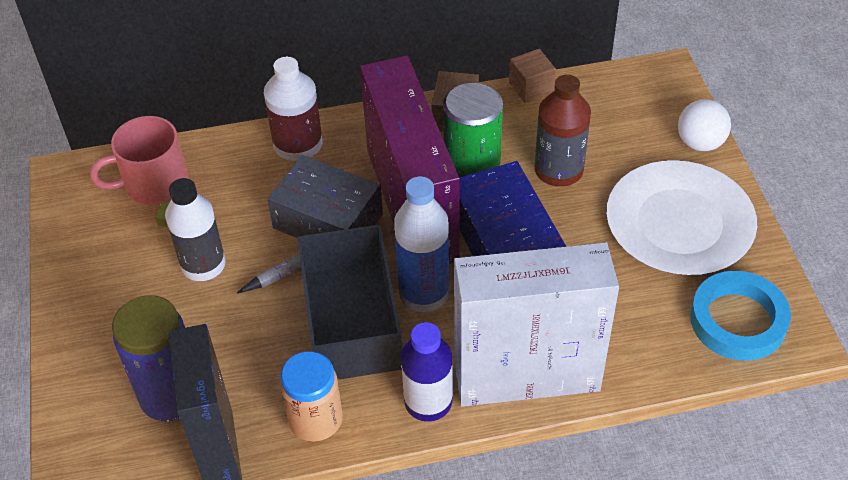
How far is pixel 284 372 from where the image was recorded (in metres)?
1.221

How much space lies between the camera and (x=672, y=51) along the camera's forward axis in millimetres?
1653

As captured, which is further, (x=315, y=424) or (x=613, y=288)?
(x=315, y=424)

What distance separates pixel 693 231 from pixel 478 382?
365 millimetres

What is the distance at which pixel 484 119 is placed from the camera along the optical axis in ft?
4.680

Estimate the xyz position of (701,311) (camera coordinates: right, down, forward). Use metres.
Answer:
(0.318, 0.082, 1.346)

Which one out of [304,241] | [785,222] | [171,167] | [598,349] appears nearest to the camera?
[598,349]

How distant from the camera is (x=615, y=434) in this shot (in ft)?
6.837

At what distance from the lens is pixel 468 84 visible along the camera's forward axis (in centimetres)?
146.4

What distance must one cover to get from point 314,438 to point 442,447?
13.9 cm

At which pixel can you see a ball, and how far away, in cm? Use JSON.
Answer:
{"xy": [704, 125], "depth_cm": 148.4}

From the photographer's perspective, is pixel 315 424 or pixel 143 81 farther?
pixel 143 81

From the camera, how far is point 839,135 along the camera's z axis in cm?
252.2

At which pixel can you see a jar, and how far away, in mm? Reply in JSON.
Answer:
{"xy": [148, 352], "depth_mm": 1192}

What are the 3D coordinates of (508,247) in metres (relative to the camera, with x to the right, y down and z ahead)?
(0.098, 0.009, 1.365)

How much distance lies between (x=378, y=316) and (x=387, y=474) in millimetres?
740

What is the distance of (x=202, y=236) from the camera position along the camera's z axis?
4.463 feet

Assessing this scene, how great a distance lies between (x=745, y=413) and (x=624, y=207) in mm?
801

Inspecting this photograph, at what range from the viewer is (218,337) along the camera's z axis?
1.368 metres
